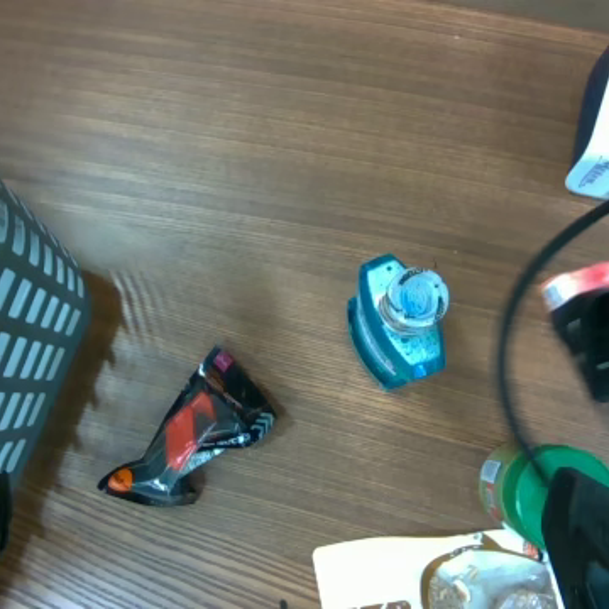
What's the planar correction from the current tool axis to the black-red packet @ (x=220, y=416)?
0.040 metres left, 0.193 metres down
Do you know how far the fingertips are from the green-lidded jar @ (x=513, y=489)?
0.299 metres
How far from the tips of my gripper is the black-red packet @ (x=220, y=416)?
0.338 metres
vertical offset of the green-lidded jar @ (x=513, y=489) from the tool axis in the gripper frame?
0.181 metres down
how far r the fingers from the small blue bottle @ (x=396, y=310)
0.194 metres
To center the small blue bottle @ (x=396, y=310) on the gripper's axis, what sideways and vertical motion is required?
0.063 metres right, 0.051 metres down
